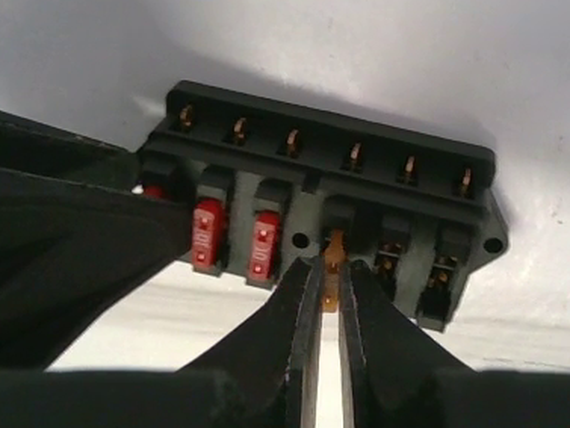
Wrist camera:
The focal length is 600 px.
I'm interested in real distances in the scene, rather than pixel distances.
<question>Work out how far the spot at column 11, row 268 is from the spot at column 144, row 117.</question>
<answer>Approximately 7.4 centimeters</answer>
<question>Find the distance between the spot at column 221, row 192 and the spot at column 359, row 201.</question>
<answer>Approximately 3.7 centimeters</answer>
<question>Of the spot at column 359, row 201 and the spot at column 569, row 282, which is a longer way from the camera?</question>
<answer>The spot at column 569, row 282</answer>
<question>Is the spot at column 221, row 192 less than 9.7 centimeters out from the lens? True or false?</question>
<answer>False</answer>
